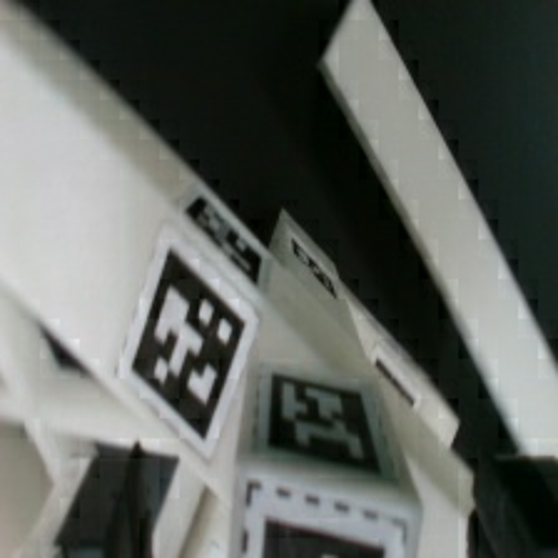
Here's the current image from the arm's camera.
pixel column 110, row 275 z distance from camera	8.9 cm.
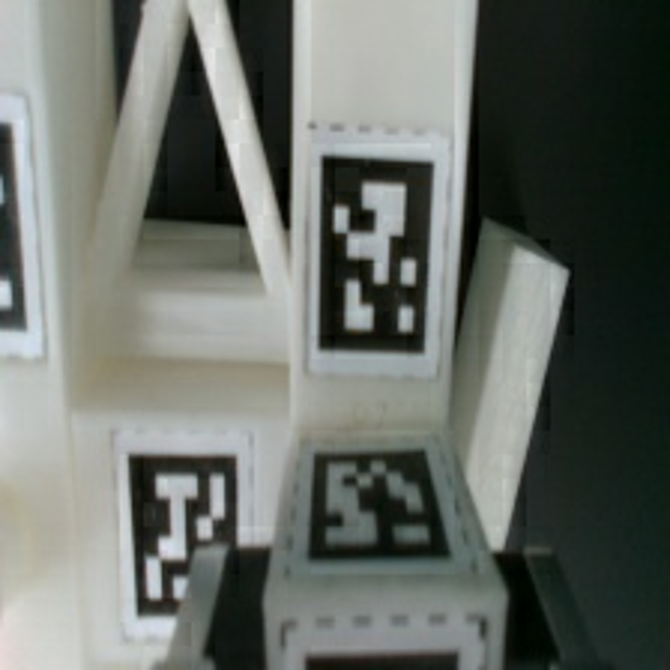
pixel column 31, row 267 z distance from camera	7.9 cm.
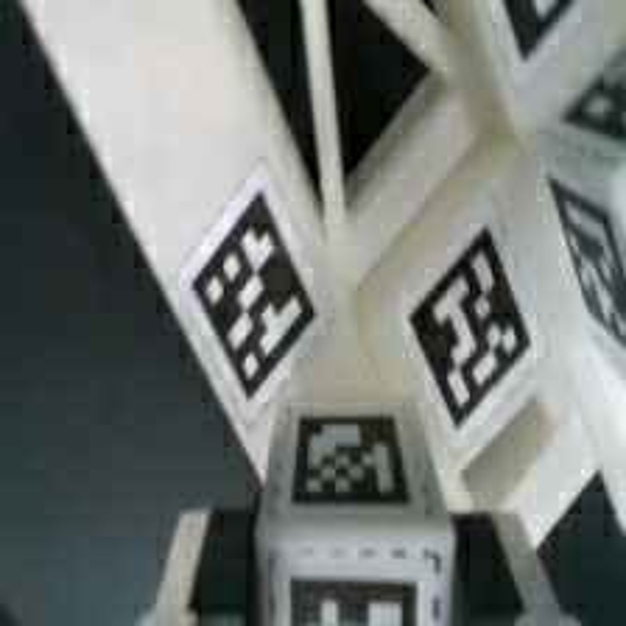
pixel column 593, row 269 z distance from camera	8.2 cm.
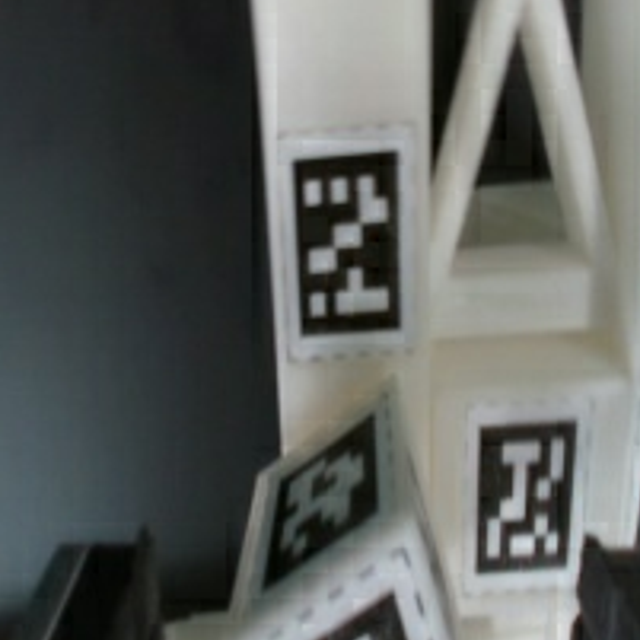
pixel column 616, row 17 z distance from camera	10.2 cm.
